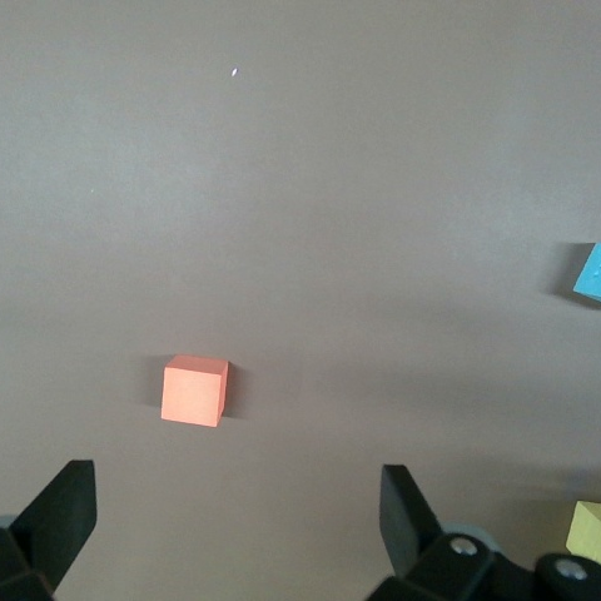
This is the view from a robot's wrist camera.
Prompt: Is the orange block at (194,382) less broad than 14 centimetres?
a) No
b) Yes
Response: b

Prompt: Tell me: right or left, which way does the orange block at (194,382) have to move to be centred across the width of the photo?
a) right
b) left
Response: a

